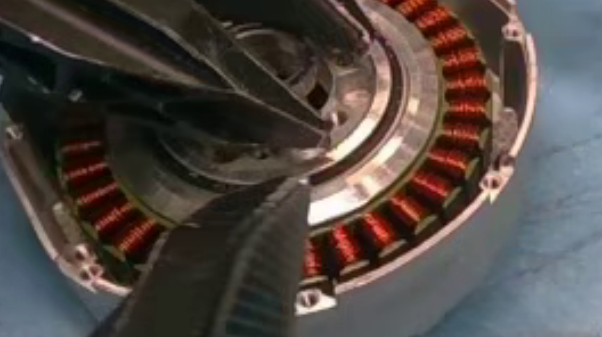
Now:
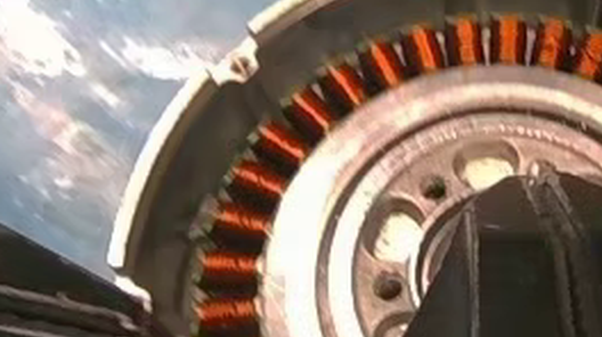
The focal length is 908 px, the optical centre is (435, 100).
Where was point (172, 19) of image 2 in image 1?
hidden
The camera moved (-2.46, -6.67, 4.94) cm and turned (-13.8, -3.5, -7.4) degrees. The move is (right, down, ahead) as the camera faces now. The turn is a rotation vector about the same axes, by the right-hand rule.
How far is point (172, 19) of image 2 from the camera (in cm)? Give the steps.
Same point in image 1: hidden, so can't triangulate
Depth by eye ≈ 16.5 cm
